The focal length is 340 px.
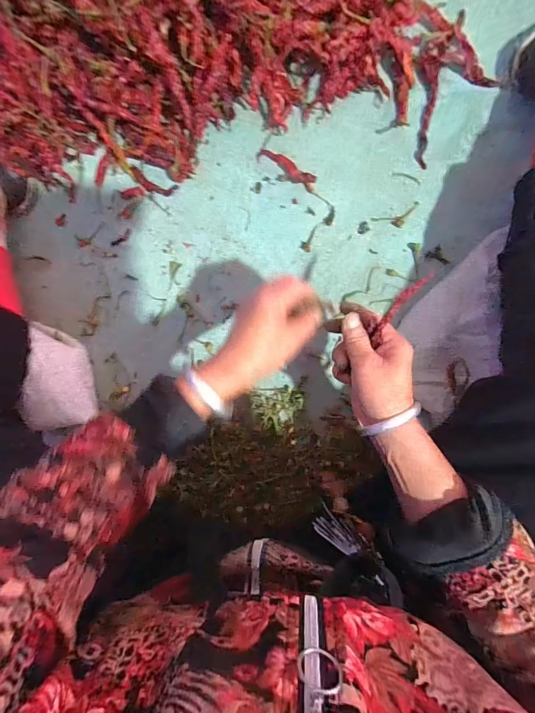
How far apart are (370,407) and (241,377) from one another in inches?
4.55

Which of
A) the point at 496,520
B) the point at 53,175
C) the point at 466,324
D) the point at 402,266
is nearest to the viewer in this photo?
the point at 496,520

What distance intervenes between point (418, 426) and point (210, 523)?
0.28 meters

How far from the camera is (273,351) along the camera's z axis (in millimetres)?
307

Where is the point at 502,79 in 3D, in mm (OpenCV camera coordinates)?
(291, -345, 428)

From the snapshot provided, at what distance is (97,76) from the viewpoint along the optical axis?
439mm

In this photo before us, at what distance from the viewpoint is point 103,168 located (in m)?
0.51

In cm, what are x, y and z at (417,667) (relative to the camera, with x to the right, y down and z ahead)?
(7.7, 16.1, 17.8)

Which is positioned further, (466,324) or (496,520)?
(466,324)

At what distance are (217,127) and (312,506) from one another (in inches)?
20.55

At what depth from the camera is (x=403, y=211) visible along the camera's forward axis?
0.45 meters

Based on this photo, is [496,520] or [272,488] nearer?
[496,520]

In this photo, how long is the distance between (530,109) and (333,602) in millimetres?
563

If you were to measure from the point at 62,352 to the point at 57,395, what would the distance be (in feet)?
0.21

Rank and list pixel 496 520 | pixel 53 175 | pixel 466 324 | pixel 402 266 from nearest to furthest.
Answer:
pixel 496 520
pixel 466 324
pixel 402 266
pixel 53 175

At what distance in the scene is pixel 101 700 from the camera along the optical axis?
16.1 centimetres

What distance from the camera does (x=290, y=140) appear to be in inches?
18.39

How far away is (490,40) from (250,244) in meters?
0.39

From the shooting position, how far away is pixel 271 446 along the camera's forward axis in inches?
17.65

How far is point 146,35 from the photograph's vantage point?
383 mm

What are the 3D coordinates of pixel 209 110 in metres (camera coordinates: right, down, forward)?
(-0.078, -0.330, 0.462)

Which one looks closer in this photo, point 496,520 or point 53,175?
point 496,520

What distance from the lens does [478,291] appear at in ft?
1.33
